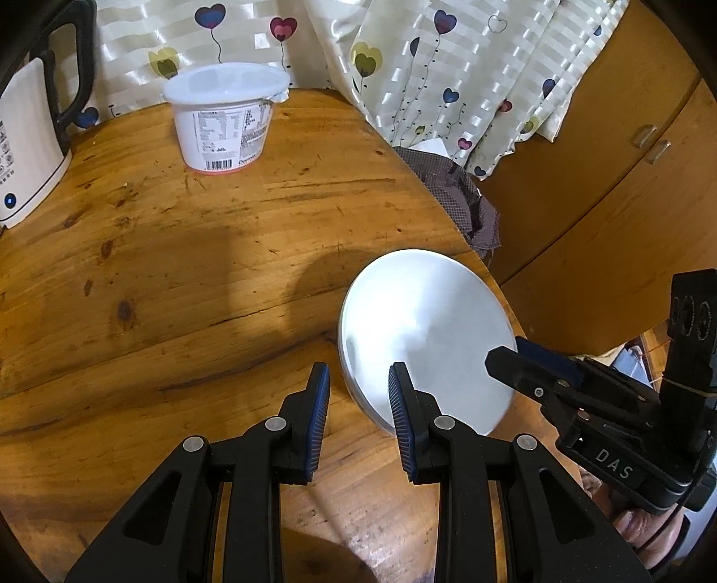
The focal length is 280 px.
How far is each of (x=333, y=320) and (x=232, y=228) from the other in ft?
0.359

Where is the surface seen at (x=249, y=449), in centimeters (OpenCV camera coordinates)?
(-3.0, 4.2, 6.6)

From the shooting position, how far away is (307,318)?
18.6cm

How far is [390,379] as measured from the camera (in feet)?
0.379

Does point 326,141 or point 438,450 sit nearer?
point 438,450

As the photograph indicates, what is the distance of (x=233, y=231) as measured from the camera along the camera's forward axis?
0.651 feet

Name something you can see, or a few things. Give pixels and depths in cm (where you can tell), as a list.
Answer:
- electric kettle (31, 135)
- heart-print curtain (448, 67)
- wooden cabinet (605, 179)
- white lidded tub (224, 116): 16.4 cm
- white plate (425, 332): 17.8 cm
- round wooden table (201, 250): 18.2 cm

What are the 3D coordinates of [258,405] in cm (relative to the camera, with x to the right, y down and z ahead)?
(-5.9, 6.3, 15.0)

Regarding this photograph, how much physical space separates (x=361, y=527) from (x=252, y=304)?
16.6cm

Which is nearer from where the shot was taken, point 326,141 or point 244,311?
point 244,311

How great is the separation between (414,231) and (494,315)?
130 mm

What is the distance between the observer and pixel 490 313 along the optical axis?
16.1 cm

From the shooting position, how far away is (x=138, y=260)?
0.161 metres

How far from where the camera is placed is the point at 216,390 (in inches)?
5.72

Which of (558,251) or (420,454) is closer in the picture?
(420,454)

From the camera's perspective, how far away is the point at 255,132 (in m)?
0.201

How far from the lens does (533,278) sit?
0.786 meters

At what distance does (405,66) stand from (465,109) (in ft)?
1.000
